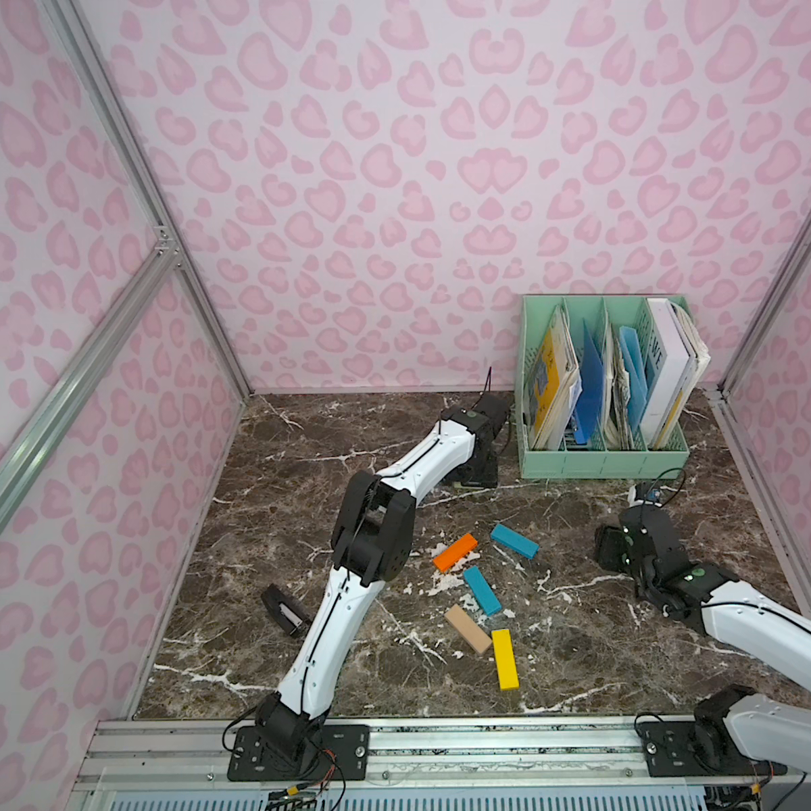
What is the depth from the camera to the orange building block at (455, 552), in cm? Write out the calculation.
Real span ≈ 9.2 cm
Edge pixels: (436, 567), (474, 537)
Span in the image = √((474 - 436)² + (567 - 537)²) = 48 px
Focal length ≈ 510 px
Depth = focal length × real span / span in the image = 510 × 9.2 / 48 = 97.8 cm
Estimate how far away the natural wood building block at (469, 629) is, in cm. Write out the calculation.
Real span ≈ 9.3 cm
Edge pixels: (449, 609), (489, 649)
Span in the image = √((489 - 449)² + (649 - 609)²) = 57 px
Depth = focal length × real span / span in the image = 510 × 9.3 / 57 = 83.2 cm
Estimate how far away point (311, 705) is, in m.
0.65
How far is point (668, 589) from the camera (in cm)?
63.9
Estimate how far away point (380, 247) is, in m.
1.00
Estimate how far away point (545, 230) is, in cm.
97.4
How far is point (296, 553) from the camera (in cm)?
96.9
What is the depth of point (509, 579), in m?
0.93
